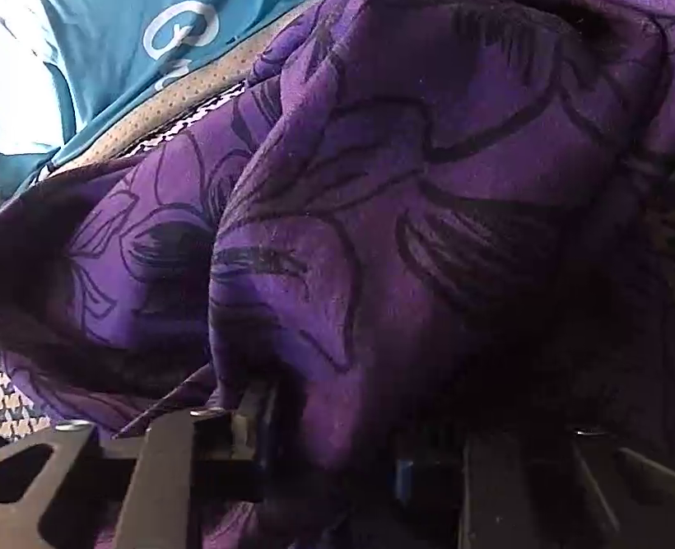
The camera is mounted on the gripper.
When you look at this photo, can you tell me which of the two, the spot at <98, 20> or the spot at <20, 422>, is positioned farther away from the camera that took it? spot at <98, 20>
depth of the spot at <112, 69>
(in cm) A rough figure will do. 50
Could you estimate how far the spot at <177, 492> is from the camera, in cm? A rough figure will do. 7
